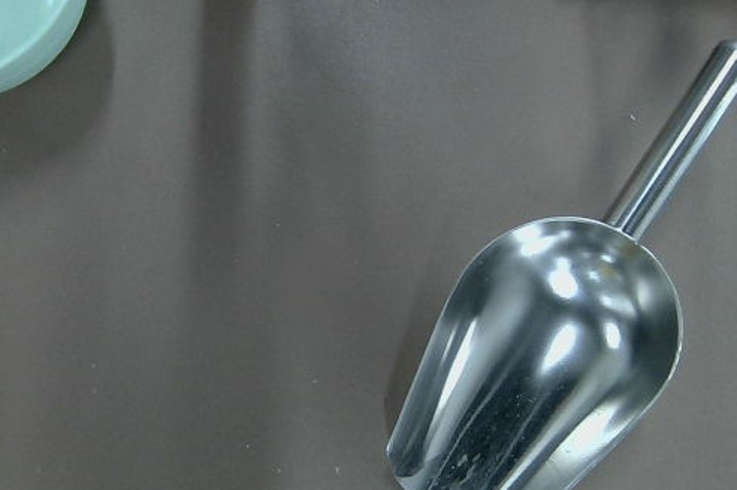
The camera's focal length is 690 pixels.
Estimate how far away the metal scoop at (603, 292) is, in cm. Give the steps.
Physical size ≈ 8.3 cm
Endpoints: (531, 223), (676, 362)
Size in pixels = √((676 - 531)² + (362 - 223)²) = 201 px
Distance from the camera = focal length · physical size / size in pixels = 690 · 8.3 / 201 = 28.5 cm
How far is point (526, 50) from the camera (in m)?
0.345
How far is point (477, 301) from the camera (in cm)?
29.8
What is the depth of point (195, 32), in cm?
34.7
